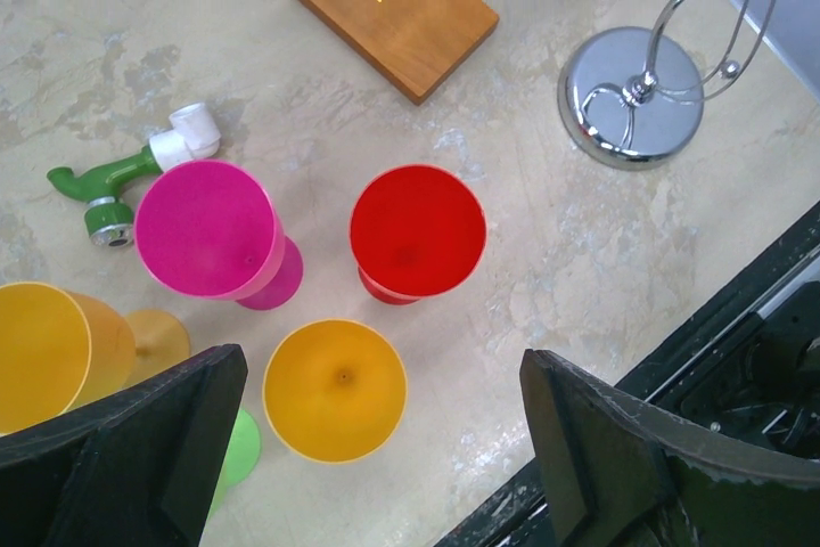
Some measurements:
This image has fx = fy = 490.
If the arm is centered on the red cup at (x=418, y=227) and needs to be centered on the pink cup at (x=216, y=250), does it move right or left in the camera view?

Left.

Viewed from the camera, which direction does the red cup at (x=418, y=227) move if it trades places with the pink cup at (x=216, y=250): right or left?

Left.

